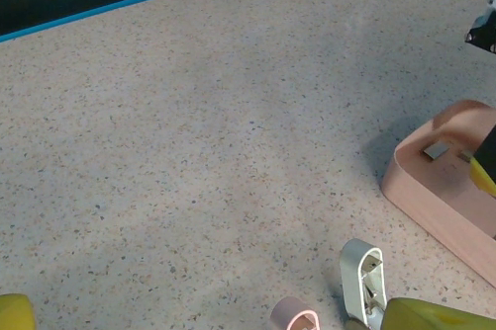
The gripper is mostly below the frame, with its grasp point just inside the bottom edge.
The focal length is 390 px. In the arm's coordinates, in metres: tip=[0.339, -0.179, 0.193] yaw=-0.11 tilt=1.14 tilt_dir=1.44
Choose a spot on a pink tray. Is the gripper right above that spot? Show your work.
Pink tray: pixel (468, 120)
Spot straight below the gripper: below the image
Error right in the image ≈ 0.254 m
Error up in the image ≈ 0.239 m
Image right, in the arm's axes = (cos(yaw), sin(yaw)) = (cos(-0.11), sin(-0.11)) = (0.994, -0.110)
Image up, in the arm's axes = (-sin(yaw), cos(yaw)) = (0.110, 0.994)
Move = error right × image right + error up × image up = 0.254 × (0.994, -0.110) + 0.239 × (0.110, 0.994) = (0.279, 0.210) m
Goal = tip + move = (0.339, -0.179) + (0.279, 0.210) = (0.618, 0.031) m
Distance to move = √(0.279² + 0.210²) = 0.349 m
Lined up (within 0.02 m)? 0.349 ≥ 0.02, so no
